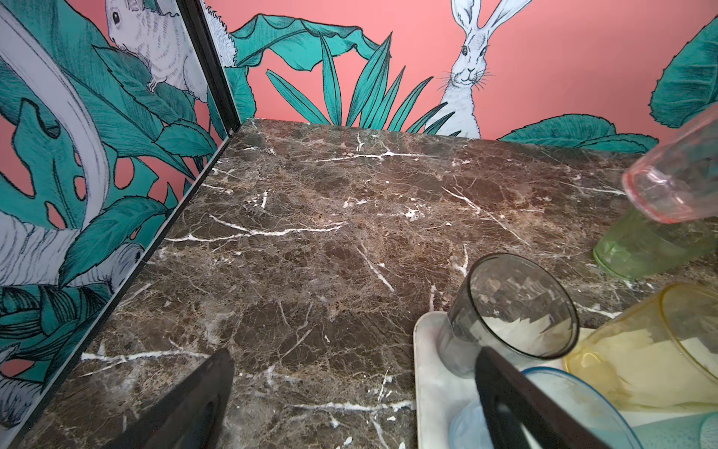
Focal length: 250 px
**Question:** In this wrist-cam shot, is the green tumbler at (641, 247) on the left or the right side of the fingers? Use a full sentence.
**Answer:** From the hand's current position, the green tumbler at (641, 247) is to the right.

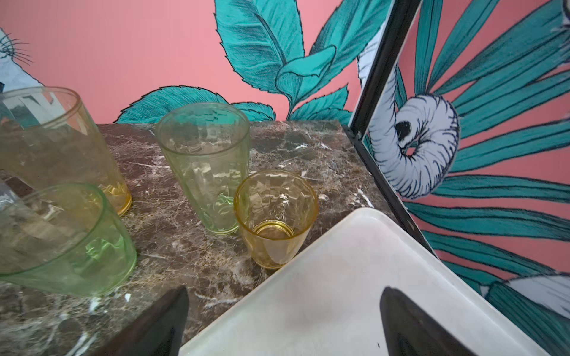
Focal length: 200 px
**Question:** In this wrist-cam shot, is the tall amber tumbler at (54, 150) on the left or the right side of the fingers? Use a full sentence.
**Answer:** From the hand's current position, the tall amber tumbler at (54, 150) is to the left.

